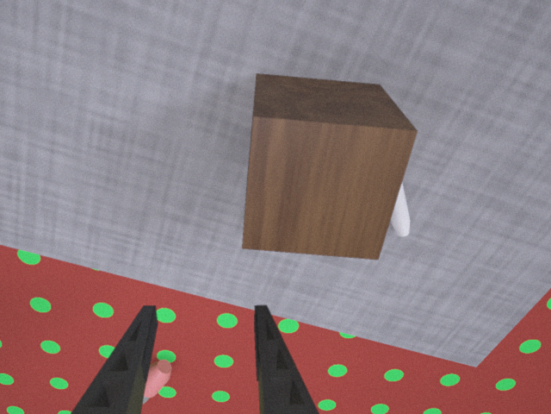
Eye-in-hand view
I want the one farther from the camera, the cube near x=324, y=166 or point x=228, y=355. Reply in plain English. From the camera's viewpoint, the farther of the cube near x=324, y=166 and point x=228, y=355 is point x=228, y=355.
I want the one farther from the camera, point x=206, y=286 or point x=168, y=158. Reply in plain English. From the camera's viewpoint, the farther of point x=206, y=286 and point x=168, y=158 is point x=206, y=286.
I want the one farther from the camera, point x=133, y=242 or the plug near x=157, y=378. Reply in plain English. From the camera's viewpoint, the farther of point x=133, y=242 and the plug near x=157, y=378 is the plug near x=157, y=378.
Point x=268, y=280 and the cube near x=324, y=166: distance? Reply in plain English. Straight-line distance, point x=268, y=280 to the cube near x=324, y=166: 10.8 centimetres.
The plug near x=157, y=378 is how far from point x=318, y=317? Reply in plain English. distance from point x=318, y=317 to the plug near x=157, y=378 is roughly 10.5 centimetres
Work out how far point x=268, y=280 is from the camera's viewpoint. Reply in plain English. Point x=268, y=280 sits 23.2 centimetres from the camera.
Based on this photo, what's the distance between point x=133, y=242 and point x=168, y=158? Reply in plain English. The distance from point x=133, y=242 to point x=168, y=158 is 5.4 centimetres.
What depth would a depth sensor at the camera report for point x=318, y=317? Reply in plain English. The range from the camera to point x=318, y=317 is 24.8 centimetres.
